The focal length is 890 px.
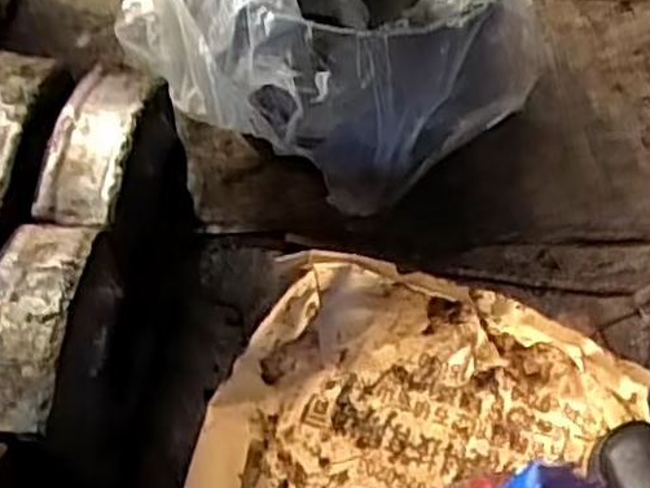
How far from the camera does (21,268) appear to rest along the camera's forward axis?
24.50 inches

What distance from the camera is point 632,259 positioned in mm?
830

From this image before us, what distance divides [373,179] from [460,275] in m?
0.123

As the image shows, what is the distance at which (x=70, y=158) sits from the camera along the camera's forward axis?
687mm

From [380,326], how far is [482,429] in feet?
0.410

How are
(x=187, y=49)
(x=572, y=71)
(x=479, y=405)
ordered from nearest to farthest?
(x=479, y=405), (x=187, y=49), (x=572, y=71)

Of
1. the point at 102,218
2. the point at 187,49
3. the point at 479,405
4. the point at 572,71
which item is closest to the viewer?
the point at 102,218

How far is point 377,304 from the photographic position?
2.517ft

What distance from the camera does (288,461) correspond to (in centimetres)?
71.7

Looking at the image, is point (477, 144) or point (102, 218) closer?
point (102, 218)

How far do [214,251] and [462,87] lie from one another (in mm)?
280

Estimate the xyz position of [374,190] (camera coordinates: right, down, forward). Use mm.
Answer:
(49, -50, 854)

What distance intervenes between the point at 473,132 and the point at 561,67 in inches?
7.60

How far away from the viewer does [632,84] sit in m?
0.940

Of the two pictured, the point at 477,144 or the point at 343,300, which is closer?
the point at 343,300

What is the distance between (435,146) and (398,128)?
4.5cm

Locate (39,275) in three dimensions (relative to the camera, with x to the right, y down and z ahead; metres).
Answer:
(-0.191, 0.022, 0.619)

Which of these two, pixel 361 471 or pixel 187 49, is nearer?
pixel 361 471

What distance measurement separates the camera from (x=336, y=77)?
76.7 centimetres

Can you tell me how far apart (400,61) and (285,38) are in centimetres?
9.8

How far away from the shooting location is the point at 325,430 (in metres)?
0.733

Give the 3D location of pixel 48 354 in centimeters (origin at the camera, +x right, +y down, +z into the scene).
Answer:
(-17.7, 7.2, 58.9)

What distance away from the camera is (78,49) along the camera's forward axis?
1.035 meters
